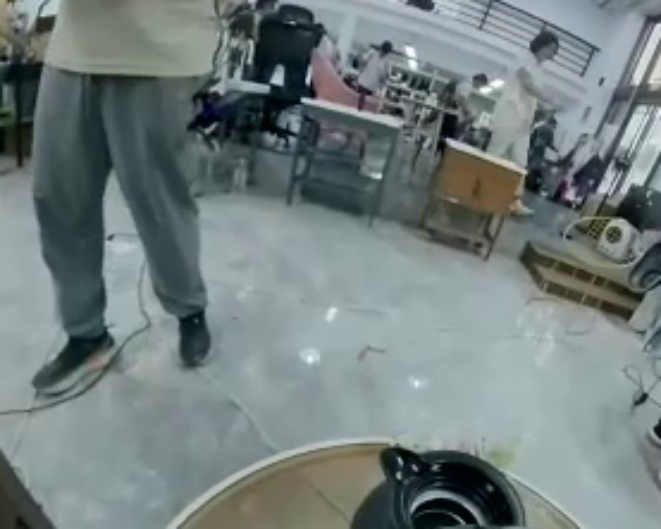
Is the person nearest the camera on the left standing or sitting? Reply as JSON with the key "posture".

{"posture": "standing"}

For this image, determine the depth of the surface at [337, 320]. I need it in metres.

1.49 m

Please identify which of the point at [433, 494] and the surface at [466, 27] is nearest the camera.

the point at [433, 494]

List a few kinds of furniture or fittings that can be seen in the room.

Tables, a wooden cabinet, an office chair, a railing

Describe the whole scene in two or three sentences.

This is a large, bright indoor space with a shiny grey floor, where several people are busy among desks and equipment. Someone in grey trousers and dark shoes is on the left, with cables trailing across the floor nearby. In the foreground, a glossy black object rests on a round tabletop.

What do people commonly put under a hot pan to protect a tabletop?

A trivet or heat-resistant mat

